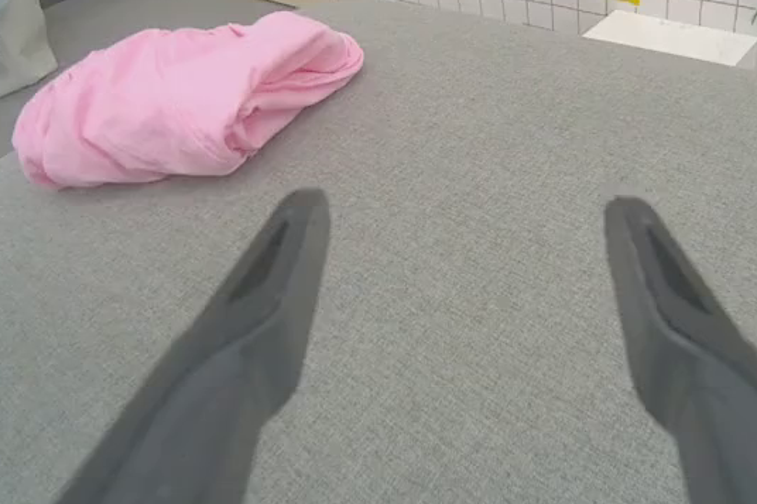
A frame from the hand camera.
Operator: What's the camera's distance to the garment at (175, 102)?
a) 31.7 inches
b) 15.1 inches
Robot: b)
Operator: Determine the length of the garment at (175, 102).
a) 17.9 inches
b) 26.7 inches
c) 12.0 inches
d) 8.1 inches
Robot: d)
